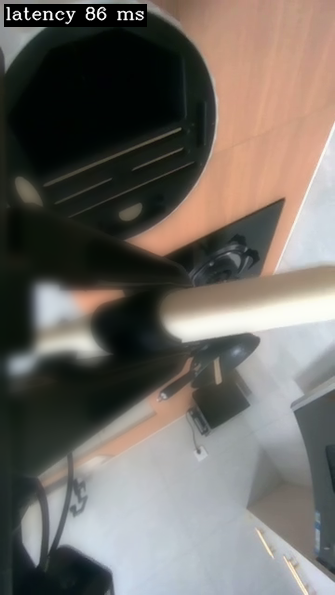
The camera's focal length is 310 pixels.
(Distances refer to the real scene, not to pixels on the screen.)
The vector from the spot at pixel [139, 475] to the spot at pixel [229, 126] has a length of 2.11 metres.
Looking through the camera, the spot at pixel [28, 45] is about 0.12 metres away.
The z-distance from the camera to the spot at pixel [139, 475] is 1.99 metres.
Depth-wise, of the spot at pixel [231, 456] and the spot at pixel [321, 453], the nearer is the spot at pixel [321, 453].
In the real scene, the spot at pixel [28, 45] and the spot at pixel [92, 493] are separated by 2.33 metres, point to point.
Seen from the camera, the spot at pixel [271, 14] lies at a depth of 0.36 metres.
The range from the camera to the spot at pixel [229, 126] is 0.47 metres.
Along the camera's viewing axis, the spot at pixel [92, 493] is 1.96 metres out.
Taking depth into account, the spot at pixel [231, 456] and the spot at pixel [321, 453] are 1.27 metres apart.
